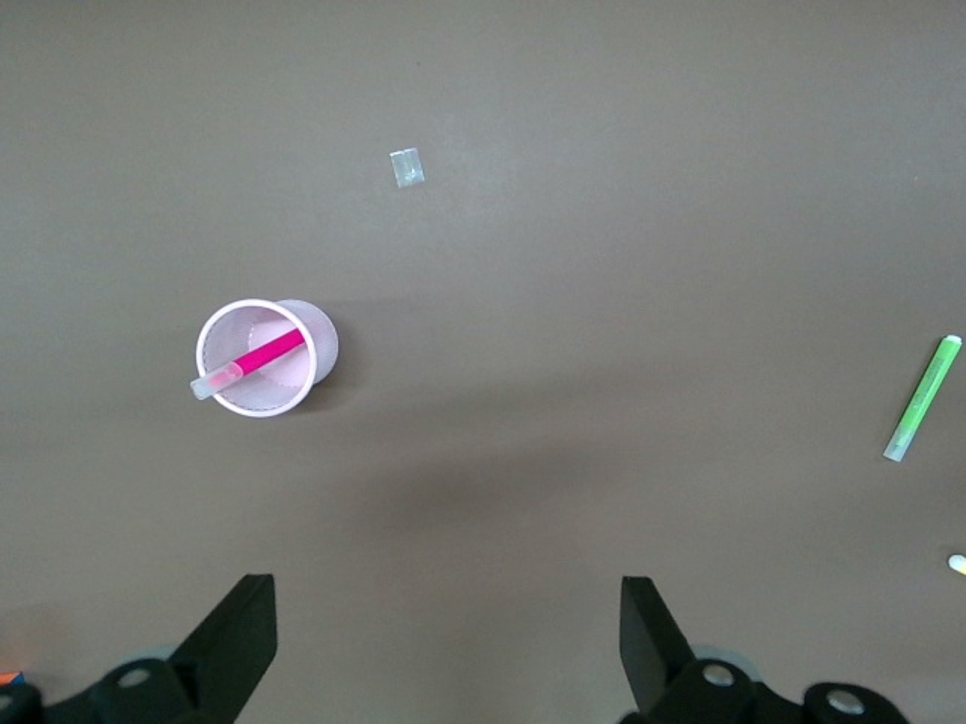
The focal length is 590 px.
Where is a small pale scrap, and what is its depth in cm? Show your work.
Pixel: (406, 168)
Edge pixels: (403, 149), (411, 184)
Span in pixels = √((411 - 403)² + (184 - 149)²) = 36 px
Real span ≈ 3.1 cm
Depth = focal length × real span / span in pixels = 590 × 3.1 / 36 = 50.8 cm
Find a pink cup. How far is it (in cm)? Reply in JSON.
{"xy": [320, 344], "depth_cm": 47.7}
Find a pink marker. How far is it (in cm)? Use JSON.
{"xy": [257, 361], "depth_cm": 45.6}
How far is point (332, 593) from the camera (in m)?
0.58
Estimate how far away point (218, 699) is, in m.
0.12
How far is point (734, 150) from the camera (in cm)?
51.9
